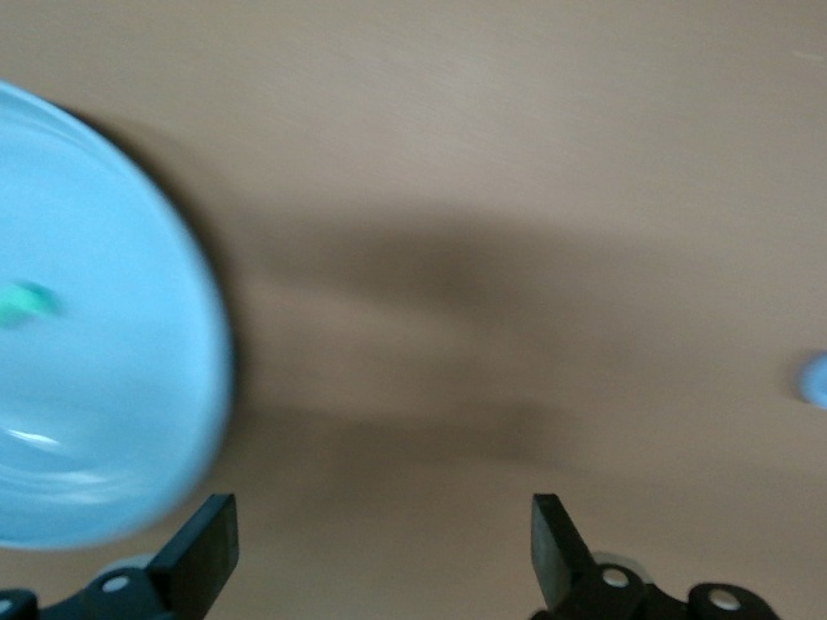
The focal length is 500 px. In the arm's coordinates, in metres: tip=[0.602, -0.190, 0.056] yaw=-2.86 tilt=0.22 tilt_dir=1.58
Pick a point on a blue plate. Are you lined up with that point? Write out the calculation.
Blue plate: pixel (116, 335)
Where the gripper would land: (403, 410)
Gap right in the image ≈ -0.123 m
Gap up in the image ≈ 0.038 m
Image right, in the arm's axes = (cos(yaw), sin(yaw)) = (cos(-2.86), sin(-2.86)) = (-0.961, -0.278)
Image up, in the arm's axes = (-sin(yaw), cos(yaw)) = (0.278, -0.961)
Move = gap right × image right + gap up × image up = -0.123 × (-0.961, -0.278) + 0.038 × (0.278, -0.961) = (0.129, -0.002) m
Goal = tip + move = (0.602, -0.190) + (0.129, -0.002) = (0.731, -0.192) m
Length of the move = √(0.129² + (-0.002)²) = 0.129 m
Lined up (within 0.02 m)? 0.129 ≥ 0.02, so no
